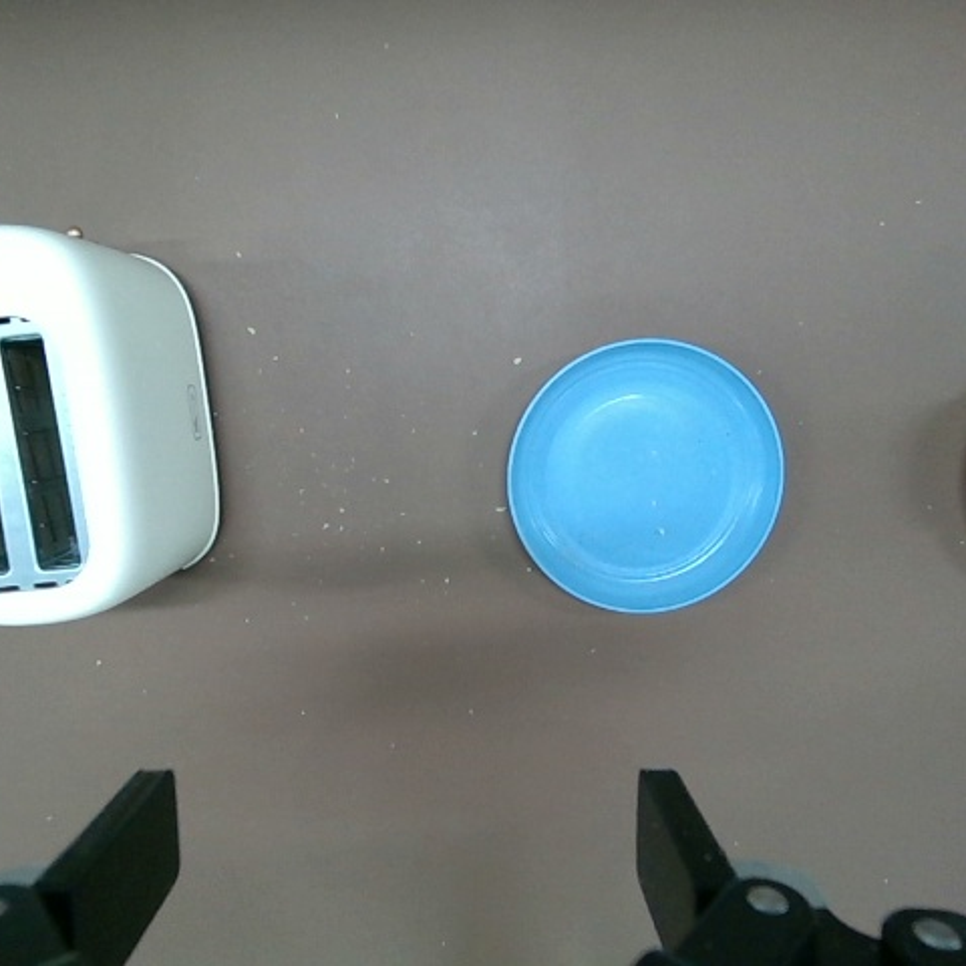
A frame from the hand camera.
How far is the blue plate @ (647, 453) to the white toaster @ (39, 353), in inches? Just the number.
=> 16.0
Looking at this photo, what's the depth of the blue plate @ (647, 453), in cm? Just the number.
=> 57.4
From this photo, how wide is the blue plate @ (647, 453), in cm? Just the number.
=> 19.7
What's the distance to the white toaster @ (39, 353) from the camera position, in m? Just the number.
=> 0.453
